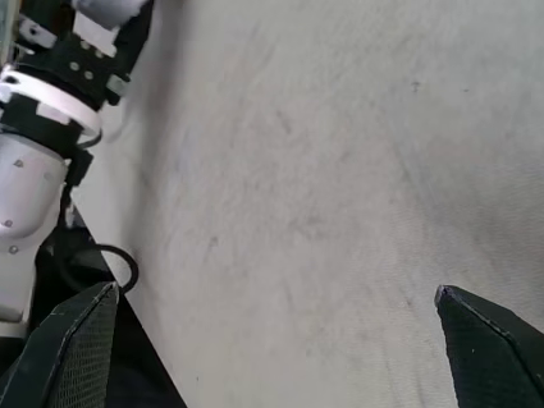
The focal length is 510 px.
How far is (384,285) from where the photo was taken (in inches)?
6.63

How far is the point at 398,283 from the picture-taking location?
16.4cm

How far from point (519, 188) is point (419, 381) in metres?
0.06

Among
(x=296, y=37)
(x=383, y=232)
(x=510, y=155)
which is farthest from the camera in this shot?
(x=296, y=37)

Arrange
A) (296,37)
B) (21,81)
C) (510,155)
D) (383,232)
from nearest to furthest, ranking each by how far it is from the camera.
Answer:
(510,155), (383,232), (296,37), (21,81)

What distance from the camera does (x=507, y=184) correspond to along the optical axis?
0.453 ft

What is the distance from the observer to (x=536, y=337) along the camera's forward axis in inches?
3.24

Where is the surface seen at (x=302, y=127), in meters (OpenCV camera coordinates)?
(0.012, -0.032, 0.214)

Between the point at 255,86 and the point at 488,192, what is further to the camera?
the point at 255,86

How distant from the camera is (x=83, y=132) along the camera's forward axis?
30.6cm

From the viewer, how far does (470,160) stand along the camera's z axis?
148 millimetres

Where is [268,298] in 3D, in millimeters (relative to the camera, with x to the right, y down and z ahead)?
(-2, 41, 219)

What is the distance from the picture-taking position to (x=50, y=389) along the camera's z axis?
0.07m

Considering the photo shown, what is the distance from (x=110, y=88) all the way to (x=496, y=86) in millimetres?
240

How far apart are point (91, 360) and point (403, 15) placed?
5.83 inches

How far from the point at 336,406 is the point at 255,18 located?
182 mm

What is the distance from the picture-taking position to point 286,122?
22.3cm

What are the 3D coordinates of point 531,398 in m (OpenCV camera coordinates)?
(0.037, 0.028, 0.074)

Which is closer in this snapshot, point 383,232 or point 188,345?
point 383,232

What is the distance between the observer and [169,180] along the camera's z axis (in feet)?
1.01

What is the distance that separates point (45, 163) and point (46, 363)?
0.24 meters

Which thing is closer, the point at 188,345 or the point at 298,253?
the point at 298,253

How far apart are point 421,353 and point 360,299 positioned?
2.9 cm
